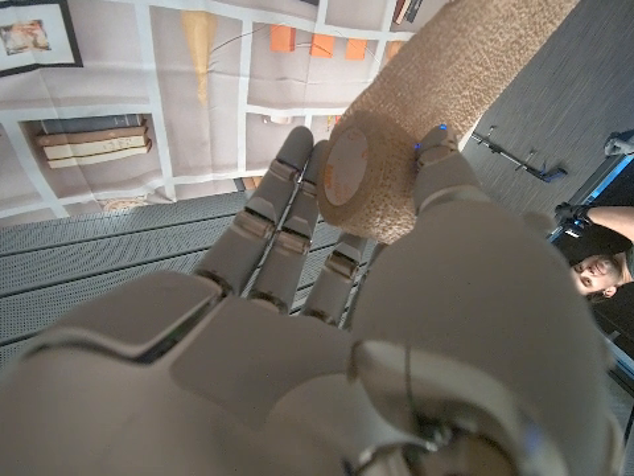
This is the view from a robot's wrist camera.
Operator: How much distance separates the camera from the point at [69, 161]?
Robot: About 21.4 inches
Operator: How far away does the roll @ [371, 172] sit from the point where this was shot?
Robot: About 4.4 inches
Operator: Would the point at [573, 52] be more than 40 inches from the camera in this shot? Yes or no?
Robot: Yes
